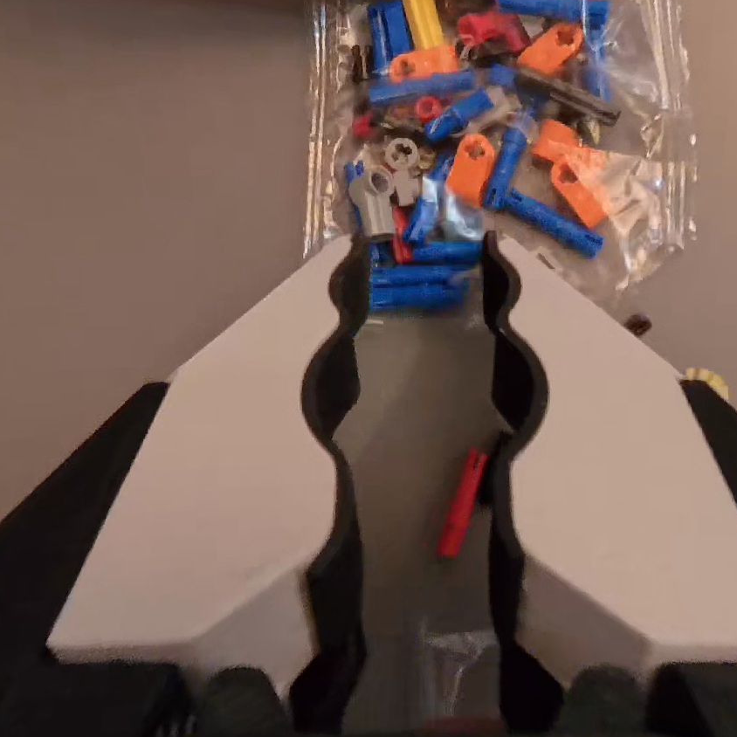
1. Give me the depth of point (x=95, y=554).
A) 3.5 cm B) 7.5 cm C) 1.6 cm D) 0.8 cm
B)
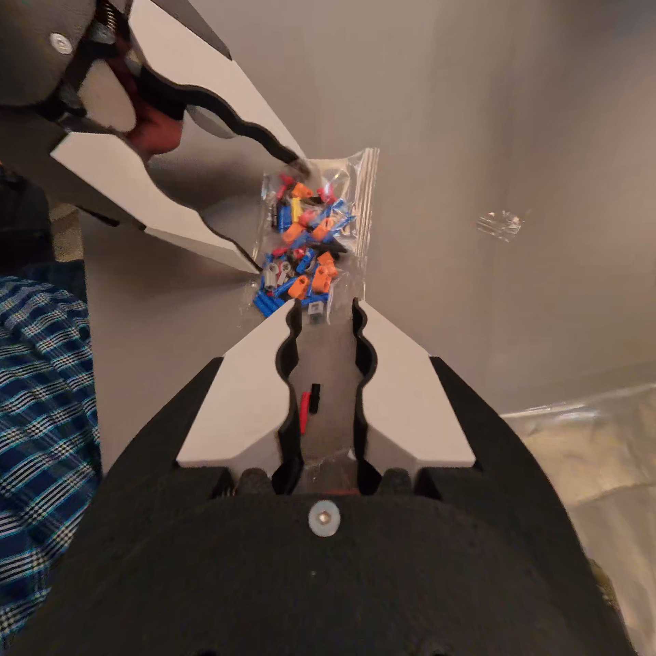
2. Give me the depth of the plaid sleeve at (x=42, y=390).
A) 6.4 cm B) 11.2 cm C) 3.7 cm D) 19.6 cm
D)
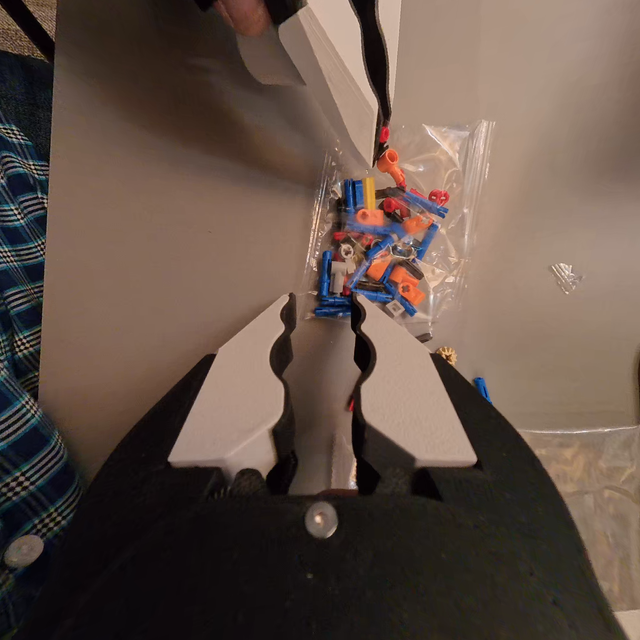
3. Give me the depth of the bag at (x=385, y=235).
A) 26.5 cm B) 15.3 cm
B)
